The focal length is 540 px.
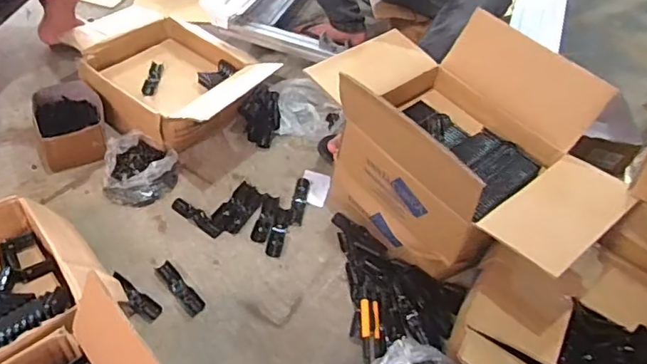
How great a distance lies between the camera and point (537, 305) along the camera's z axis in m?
0.951

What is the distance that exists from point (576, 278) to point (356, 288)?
38.2cm

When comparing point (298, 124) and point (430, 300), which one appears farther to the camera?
point (298, 124)

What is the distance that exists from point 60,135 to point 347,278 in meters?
0.691

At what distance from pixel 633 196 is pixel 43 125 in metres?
1.196

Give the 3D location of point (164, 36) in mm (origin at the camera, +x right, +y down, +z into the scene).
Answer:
(-425, -389, 1394)

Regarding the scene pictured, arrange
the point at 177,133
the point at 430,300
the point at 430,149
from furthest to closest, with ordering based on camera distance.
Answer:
the point at 177,133 > the point at 430,300 > the point at 430,149

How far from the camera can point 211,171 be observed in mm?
1238

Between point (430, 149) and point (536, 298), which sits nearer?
point (430, 149)

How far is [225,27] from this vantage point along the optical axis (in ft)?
4.480

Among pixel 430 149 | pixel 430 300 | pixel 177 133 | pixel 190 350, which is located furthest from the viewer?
pixel 177 133

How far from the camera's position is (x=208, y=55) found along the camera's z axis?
1.382 meters

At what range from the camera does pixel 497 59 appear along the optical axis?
1074 millimetres

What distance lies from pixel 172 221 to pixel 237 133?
0.300 m

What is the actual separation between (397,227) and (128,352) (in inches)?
21.90

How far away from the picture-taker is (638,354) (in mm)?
913

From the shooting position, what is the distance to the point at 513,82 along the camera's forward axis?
1069mm

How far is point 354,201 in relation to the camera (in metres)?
1.136

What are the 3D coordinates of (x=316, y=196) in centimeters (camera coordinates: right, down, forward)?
(-1.9, 3.3, 122.7)

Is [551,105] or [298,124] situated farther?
[298,124]

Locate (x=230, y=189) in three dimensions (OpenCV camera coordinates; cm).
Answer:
(-21.2, 1.8, 121.4)

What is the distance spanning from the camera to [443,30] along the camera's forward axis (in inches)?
46.90

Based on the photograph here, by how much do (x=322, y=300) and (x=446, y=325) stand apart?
9.08 inches
